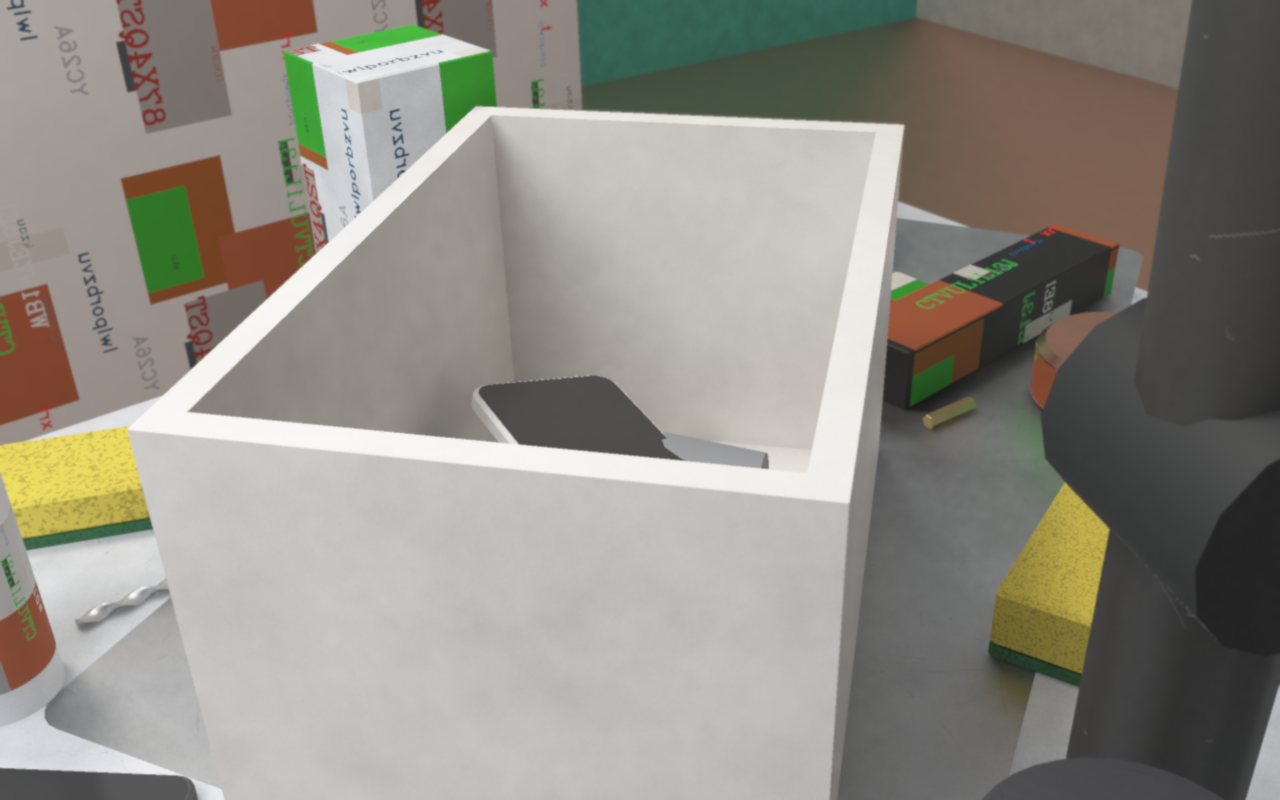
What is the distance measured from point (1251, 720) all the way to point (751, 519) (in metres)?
0.138

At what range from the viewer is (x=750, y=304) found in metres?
0.620

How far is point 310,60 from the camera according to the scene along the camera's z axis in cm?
60.4

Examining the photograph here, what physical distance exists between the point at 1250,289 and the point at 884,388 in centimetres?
42.5

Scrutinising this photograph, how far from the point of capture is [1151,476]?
0.979 ft

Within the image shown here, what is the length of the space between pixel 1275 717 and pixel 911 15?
503.8cm

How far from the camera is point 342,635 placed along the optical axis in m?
0.382

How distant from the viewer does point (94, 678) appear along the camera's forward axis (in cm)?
52.4

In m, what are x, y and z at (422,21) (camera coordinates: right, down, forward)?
(-0.188, -0.328, 1.119)

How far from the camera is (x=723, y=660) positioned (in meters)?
0.355

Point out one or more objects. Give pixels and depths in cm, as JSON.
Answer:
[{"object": "box", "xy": [991, 309], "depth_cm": 71.5}]

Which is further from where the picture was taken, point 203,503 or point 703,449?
point 703,449

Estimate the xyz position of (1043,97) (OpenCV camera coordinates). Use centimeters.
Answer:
(132.1, -99.0, 422.7)

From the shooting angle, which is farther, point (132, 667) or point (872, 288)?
point (132, 667)

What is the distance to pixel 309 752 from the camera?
41.2 centimetres

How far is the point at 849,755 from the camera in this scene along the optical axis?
1.563 ft

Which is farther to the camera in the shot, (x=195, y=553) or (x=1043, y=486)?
(x=1043, y=486)

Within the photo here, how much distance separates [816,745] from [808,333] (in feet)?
0.954
